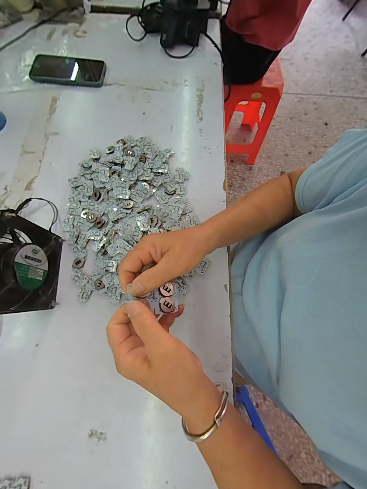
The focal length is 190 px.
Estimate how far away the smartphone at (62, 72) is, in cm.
42.4
